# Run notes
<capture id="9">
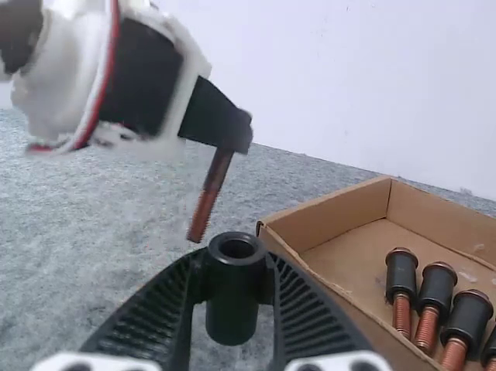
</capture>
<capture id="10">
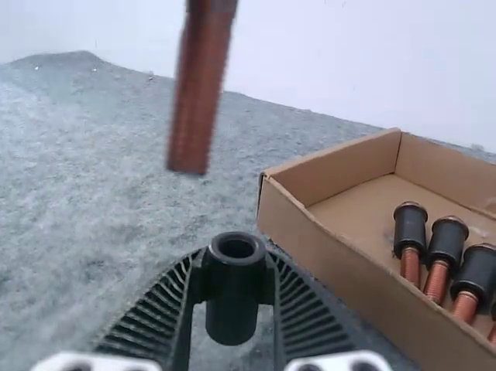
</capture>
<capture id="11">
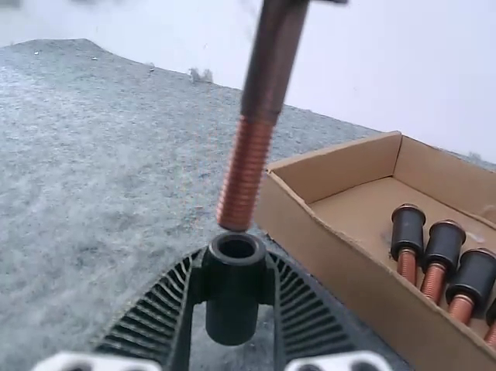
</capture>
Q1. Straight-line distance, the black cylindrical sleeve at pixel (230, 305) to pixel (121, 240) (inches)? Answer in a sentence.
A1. In the real scene, the black cylindrical sleeve at pixel (230, 305) and pixel (121, 240) are separated by 4.3in, point to point.

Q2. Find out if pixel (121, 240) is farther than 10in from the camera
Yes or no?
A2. No.

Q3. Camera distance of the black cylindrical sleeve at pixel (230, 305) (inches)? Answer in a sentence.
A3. From the look of it, the black cylindrical sleeve at pixel (230, 305) is 4.6in from the camera.

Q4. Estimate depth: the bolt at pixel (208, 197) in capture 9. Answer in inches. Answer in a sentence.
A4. The z-distance from the camera to the bolt at pixel (208, 197) in capture 9 is 7.0in.

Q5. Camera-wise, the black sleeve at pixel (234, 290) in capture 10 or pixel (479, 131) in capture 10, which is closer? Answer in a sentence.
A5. The black sleeve at pixel (234, 290) in capture 10 and pixel (479, 131) in capture 10 differ in depth, and the closer of them is the black sleeve at pixel (234, 290) in capture 10.

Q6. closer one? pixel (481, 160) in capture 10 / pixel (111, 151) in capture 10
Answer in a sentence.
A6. For pixel (481, 160) in capture 10 versus pixel (111, 151) in capture 10, closer to the camera is pixel (481, 160) in capture 10.

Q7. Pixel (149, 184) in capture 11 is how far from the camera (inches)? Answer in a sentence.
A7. Relative to the camera, pixel (149, 184) in capture 11 sits at a depth of 10.1in.

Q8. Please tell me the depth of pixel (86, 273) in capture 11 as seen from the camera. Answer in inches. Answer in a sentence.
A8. Seen from the camera, pixel (86, 273) in capture 11 lies at a depth of 7.0in.

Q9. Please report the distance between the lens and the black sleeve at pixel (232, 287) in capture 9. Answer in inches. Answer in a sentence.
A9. In camera coordinates, the black sleeve at pixel (232, 287) in capture 9 has a depth of 4.3in.

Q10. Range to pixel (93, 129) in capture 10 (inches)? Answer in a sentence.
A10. In camera coordinates, pixel (93, 129) in capture 10 has a depth of 14.2in.

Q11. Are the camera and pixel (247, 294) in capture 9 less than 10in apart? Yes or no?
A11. Yes.

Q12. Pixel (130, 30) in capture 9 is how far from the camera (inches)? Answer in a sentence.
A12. The z-distance from the camera to pixel (130, 30) in capture 9 is 4.2in.

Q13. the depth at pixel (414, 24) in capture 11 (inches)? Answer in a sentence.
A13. Seen from the camera, pixel (414, 24) in capture 11 lies at a depth of 14.2in.

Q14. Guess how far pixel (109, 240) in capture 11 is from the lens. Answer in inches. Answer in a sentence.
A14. In camera coordinates, pixel (109, 240) in capture 11 has a depth of 7.9in.

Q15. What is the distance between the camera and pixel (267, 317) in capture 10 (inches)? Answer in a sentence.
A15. The depth of pixel (267, 317) in capture 10 is 6.5in.

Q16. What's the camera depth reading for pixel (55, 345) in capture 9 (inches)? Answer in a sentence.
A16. The distance from the camera to pixel (55, 345) in capture 9 is 7.0in.

